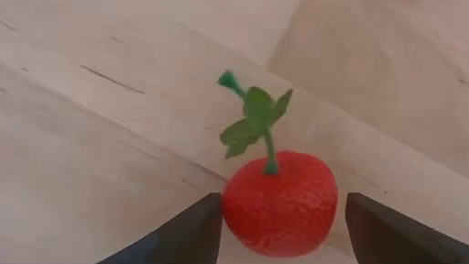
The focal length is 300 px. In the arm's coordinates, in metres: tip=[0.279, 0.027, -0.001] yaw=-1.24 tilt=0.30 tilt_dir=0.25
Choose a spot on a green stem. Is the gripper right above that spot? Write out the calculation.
Green stem: pixel (272, 169)
Going straight down, the gripper lands at: (289, 201)
Error right in the image ≈ -0.006 m
Error up in the image ≈ 0.013 m
Image right, in the arm's axes = (cos(yaw), sin(yaw)) = (cos(-1.24), sin(-1.24)) = (0.325, -0.946)
Image up, in the arm's axes = (-sin(yaw), cos(yaw)) = (0.946, 0.325)
Move = error right × image right + error up × image up = -0.006 × (0.325, -0.946) + 0.013 × (0.946, 0.325) = (0.010, 0.010) m
Goal = tip + move = (0.279, 0.027) + (0.010, 0.010) = (0.289, 0.037) m
Length of the move = √(0.010² + 0.010²) = 0.014 m
Lined up (within 0.02 m)? 0.014 < 0.02, so yes
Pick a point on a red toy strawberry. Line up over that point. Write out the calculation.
Red toy strawberry: pixel (279, 195)
Going straight down, the gripper lands at: (289, 201)
Error right in the image ≈ -0.004 m
Error up in the image ≈ 0.006 m
Image right, in the arm's axes = (cos(yaw), sin(yaw)) = (cos(-1.24), sin(-1.24)) = (0.325, -0.946)
Image up, in the arm's axes = (-sin(yaw), cos(yaw)) = (0.946, 0.325)
Move = error right × image right + error up × image up = -0.004 × (0.325, -0.946) + 0.006 × (0.946, 0.325) = (0.004, 0.006) m
Goal = tip + move = (0.279, 0.027) + (0.004, 0.006) = (0.283, 0.033) m
Length of the move = √(0.004² + 0.006²) = 0.007 m
Lined up already (within 0.02 m)? 0.007 < 0.02, so yes
